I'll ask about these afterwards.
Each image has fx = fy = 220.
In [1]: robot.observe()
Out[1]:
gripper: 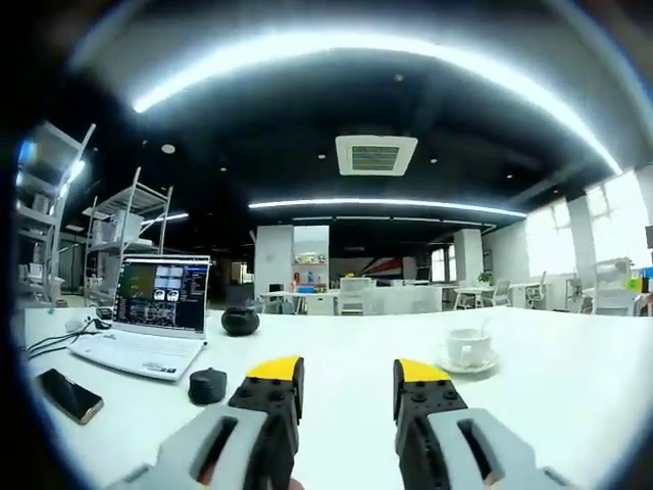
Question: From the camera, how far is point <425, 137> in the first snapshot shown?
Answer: 215 cm

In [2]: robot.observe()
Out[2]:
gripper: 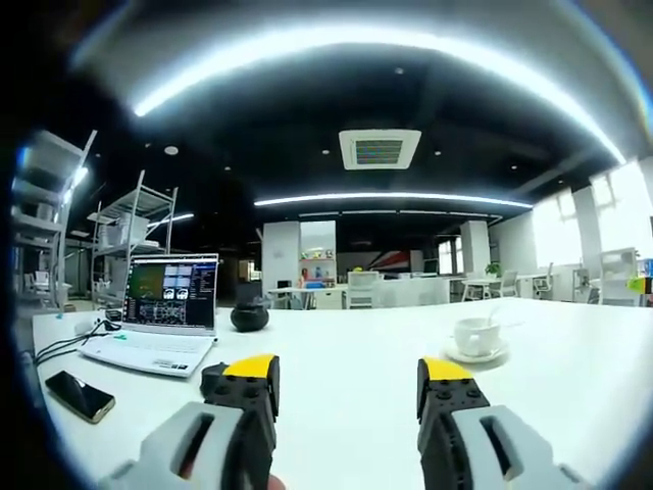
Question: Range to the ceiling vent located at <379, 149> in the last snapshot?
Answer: 239 cm

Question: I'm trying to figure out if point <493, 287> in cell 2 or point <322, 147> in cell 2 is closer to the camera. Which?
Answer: point <322, 147> in cell 2

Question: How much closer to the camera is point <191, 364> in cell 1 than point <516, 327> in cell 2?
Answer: 14 cm

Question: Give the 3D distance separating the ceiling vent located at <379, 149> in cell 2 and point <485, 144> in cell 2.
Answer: 153 cm

